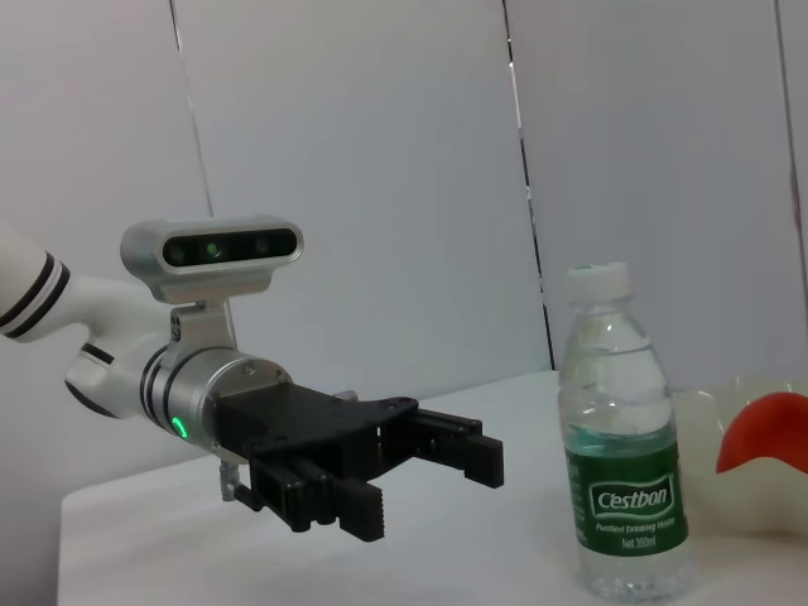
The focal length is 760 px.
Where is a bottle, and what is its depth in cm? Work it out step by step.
Location: (619, 426)
Edge pixels: (565, 441), (675, 426)
Size in pixels = √((675 - 565)² + (441 - 426)²) = 111 px
Actual size ≈ 5.6 cm
Distance from the camera = focal length · actual size / size in pixels = 760 · 5.6 / 111 = 38.3 cm
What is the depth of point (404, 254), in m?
0.947
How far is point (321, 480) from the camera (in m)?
0.304
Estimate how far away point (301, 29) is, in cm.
87.8
